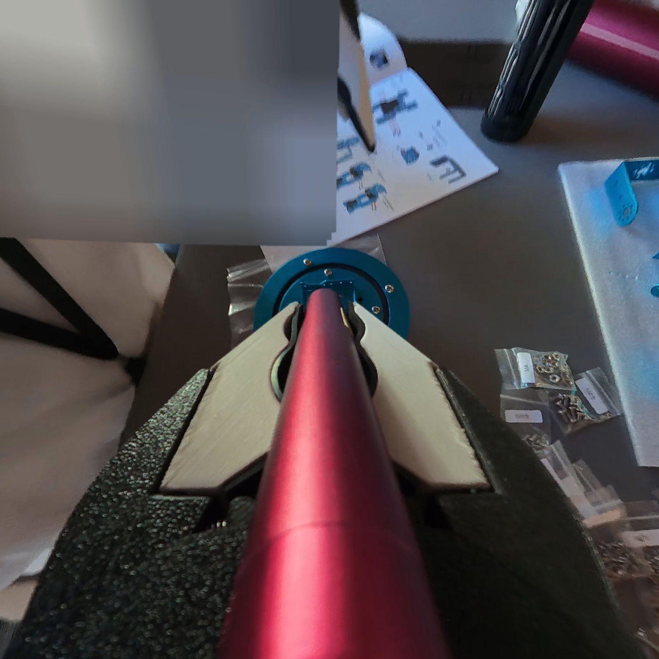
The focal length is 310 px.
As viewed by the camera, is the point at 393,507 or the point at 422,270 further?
the point at 422,270

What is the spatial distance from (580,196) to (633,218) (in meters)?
0.06

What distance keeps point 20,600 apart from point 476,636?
40.6 centimetres

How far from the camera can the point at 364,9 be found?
0.51 meters

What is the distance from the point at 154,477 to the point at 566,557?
0.253ft

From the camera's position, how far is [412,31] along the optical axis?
47.8cm

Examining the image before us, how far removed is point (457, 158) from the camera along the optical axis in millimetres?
379

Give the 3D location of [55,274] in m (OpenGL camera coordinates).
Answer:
(-0.213, 0.042, -0.244)

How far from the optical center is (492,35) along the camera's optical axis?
0.45 m

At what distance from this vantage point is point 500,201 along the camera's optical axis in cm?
35.0

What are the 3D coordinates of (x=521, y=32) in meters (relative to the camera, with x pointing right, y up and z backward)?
(0.180, 0.278, -0.301)

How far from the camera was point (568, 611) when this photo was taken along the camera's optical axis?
4.5 cm

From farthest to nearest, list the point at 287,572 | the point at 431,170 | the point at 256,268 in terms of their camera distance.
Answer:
the point at 431,170
the point at 256,268
the point at 287,572

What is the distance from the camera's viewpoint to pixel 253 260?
1.175ft

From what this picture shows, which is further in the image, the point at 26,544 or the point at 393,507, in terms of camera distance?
the point at 26,544

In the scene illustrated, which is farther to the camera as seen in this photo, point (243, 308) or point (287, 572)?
point (243, 308)

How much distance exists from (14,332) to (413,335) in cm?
31.0

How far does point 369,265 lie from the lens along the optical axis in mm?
253

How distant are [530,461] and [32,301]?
0.31 meters

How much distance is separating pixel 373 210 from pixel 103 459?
1.220 feet

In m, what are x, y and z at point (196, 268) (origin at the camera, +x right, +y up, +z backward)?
(-0.153, 0.069, -0.364)

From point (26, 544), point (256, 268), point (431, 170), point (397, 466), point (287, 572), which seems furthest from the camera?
point (431, 170)

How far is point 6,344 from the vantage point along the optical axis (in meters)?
0.21
